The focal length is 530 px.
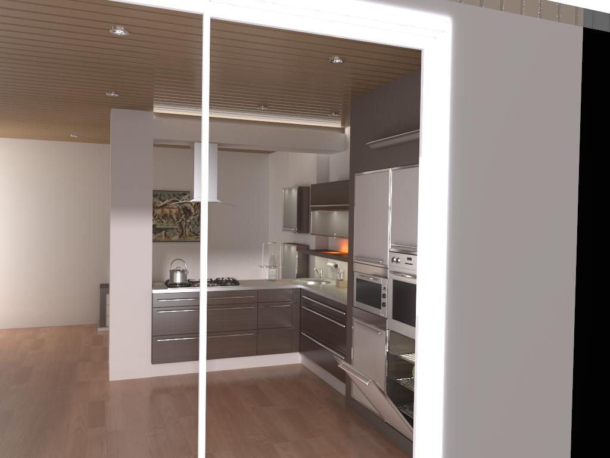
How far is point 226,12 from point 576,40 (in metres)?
1.87

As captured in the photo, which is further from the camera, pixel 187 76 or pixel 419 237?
pixel 187 76

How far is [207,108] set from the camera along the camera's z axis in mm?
2131

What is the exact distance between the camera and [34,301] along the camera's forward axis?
7633 millimetres

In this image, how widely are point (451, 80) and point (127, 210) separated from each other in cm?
374

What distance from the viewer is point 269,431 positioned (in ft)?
13.4

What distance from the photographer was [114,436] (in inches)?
156

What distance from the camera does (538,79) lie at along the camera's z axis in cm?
271

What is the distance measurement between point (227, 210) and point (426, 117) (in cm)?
636

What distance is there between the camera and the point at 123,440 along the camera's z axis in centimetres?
389

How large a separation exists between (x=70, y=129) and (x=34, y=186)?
1563mm

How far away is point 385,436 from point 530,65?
282 centimetres

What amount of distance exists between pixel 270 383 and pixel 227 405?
2.30 ft

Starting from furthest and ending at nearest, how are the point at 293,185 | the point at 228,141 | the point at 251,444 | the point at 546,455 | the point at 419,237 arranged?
the point at 293,185 > the point at 228,141 > the point at 251,444 > the point at 546,455 > the point at 419,237

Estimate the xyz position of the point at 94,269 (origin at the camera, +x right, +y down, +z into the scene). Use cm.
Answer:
(-316, 61, 792)

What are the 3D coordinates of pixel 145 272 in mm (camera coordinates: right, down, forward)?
(-1615, 444, 5353)

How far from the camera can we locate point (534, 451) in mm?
2768

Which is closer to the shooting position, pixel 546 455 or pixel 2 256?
pixel 546 455

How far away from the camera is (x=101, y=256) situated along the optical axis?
313 inches

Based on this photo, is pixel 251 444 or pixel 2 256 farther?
pixel 2 256

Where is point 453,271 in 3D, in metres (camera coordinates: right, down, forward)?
(0.72, 0.20, 2.55)

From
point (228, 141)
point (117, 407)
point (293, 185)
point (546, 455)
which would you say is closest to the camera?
point (546, 455)

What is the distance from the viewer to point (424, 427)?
8.47 feet
